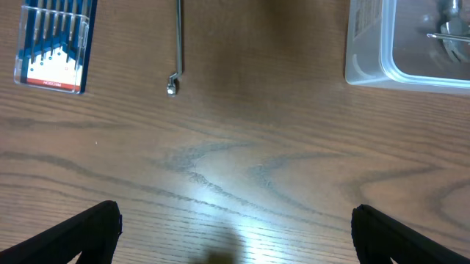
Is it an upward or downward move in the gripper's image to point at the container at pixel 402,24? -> up
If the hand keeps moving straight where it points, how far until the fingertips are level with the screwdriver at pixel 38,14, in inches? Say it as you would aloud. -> nine inches
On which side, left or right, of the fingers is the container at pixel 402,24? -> right
